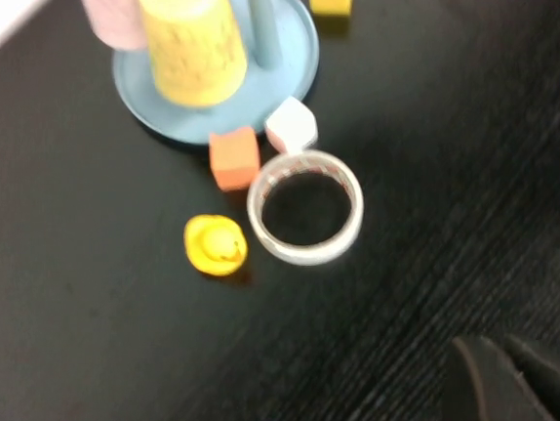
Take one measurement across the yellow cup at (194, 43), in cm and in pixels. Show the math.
Real span: about 7.5 cm
Opposite edges: (149, 52), (239, 35)
Apparent span = sqrt((239 - 149)^2 + (52 - 35)^2) = 92 px
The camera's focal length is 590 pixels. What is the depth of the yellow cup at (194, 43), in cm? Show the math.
Distance from the camera = focal length * real span / apparent span = 590 * 7.5 / 92 = 48.1 cm
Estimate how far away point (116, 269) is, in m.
0.533
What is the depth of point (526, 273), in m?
0.490
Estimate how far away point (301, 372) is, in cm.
47.6
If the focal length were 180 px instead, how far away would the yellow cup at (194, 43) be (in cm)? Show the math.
Distance from the camera = focal length * real span / apparent span = 180 * 7.5 / 92 = 14.7 cm
